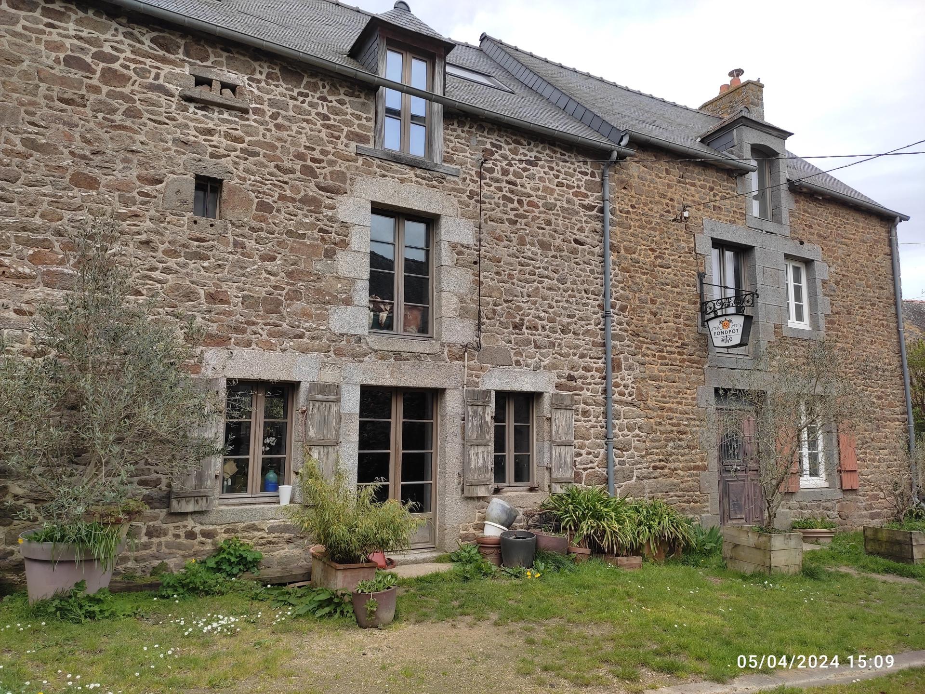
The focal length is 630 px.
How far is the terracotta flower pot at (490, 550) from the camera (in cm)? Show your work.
Edges: (496, 536), (496, 566)
Physical size ≈ 31.5 cm
Size in pixels = 566 - 536 = 30 px
Depth = focal length · physical size / size in pixels = 630 · 31.5 / 30 = 661.5 cm
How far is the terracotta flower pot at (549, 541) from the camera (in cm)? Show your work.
Edges: (536, 541), (568, 545)
Physical size ≈ 35.3 cm
Size in pixels = √((568 - 536)² + (545 - 541)²) = 32 px
Depth = focal length · physical size / size in pixels = 630 · 35.3 / 32 = 695.0 cm
